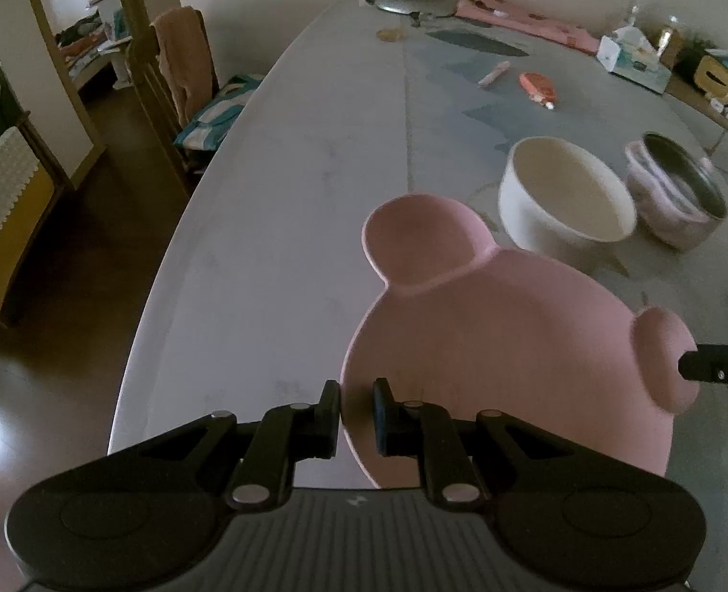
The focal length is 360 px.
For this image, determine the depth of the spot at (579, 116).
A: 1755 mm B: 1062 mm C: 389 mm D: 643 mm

C

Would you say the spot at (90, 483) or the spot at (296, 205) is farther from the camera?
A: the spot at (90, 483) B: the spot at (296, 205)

B

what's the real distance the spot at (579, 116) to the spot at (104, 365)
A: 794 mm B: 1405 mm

B

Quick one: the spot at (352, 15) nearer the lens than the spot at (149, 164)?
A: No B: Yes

B

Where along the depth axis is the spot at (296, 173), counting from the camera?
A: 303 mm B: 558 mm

A

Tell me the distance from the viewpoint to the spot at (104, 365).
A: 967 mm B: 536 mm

A

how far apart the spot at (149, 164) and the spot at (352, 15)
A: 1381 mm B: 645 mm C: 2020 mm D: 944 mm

A

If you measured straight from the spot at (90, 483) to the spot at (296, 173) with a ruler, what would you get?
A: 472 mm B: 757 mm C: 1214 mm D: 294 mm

D

